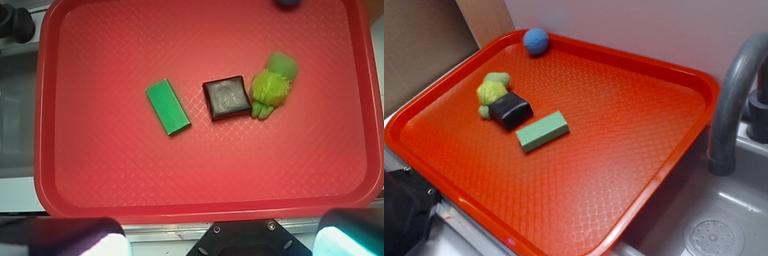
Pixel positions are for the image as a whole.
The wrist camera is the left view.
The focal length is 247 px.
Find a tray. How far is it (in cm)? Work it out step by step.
Pixel: (98, 37)
Opposite edges: (36, 103), (378, 90)
Span in the image = √((378 − 36)² + (103 − 90)²) = 342 px
Actual span ≈ 41.0 cm
Distance from the camera = focal length × actual span / span in the image = 247 × 41.0 / 342 = 29.6 cm
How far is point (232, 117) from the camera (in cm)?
29.3
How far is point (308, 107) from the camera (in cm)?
29.5
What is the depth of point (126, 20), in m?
0.304
